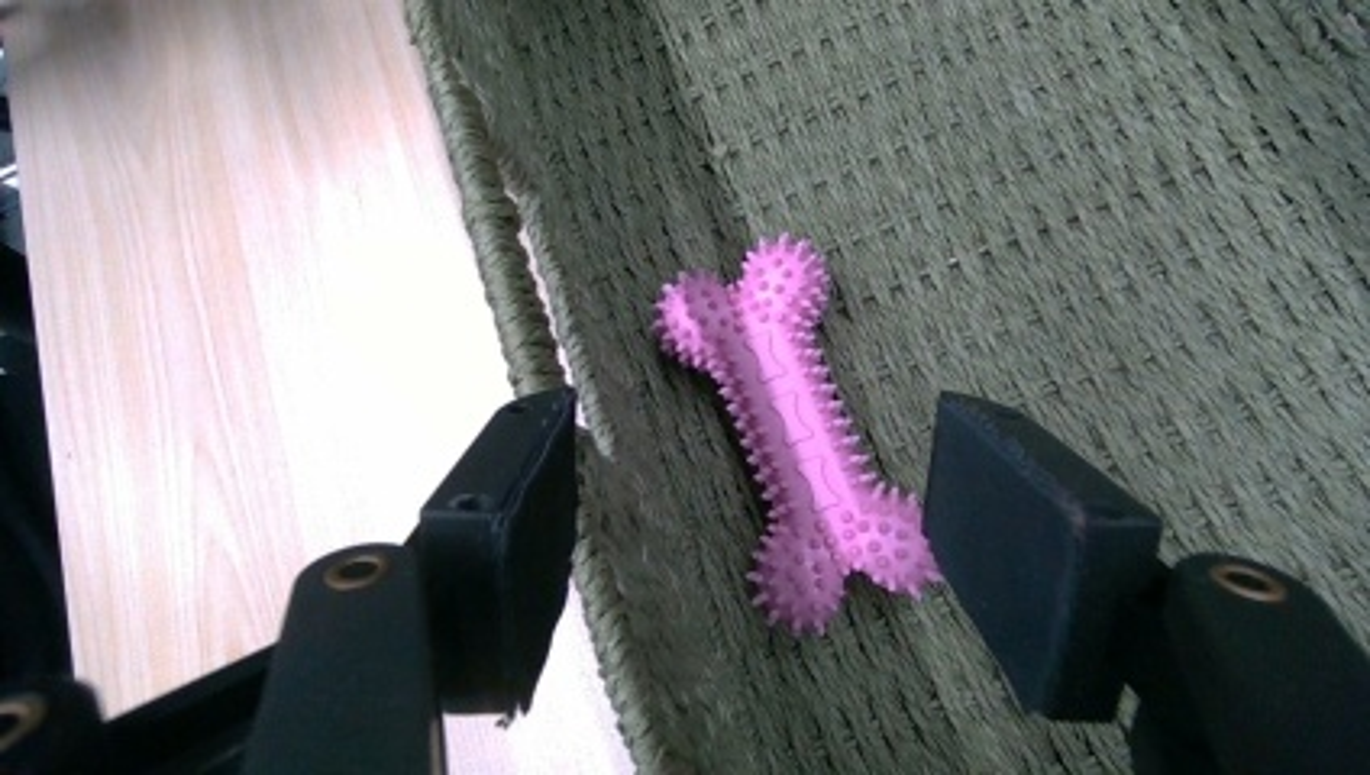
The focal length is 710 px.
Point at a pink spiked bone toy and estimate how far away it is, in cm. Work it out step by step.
Position in the image: (735, 330)
Endpoints: (738, 282), (845, 577)
Span in the image = √((845 - 738)² + (577 - 282)²) = 314 px
True span ≈ 9.4 cm
Depth = focal length × true span / span in the image = 710 × 9.4 / 314 = 21.3 cm
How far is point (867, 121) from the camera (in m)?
0.256
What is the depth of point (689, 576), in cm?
21.7
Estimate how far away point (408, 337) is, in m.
0.277
